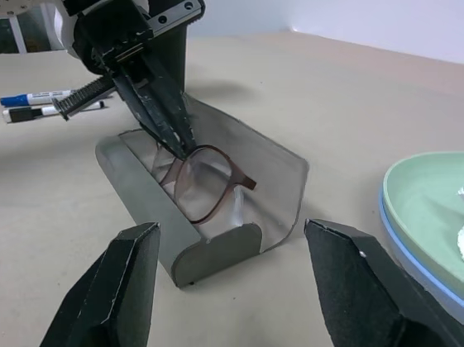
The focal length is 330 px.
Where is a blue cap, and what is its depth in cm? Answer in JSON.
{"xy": [20, 99], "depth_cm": 35.7}
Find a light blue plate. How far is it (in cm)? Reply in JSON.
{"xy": [453, 305], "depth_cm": 14.5}
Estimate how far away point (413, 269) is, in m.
0.16
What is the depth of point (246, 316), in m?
0.16
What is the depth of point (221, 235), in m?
0.17
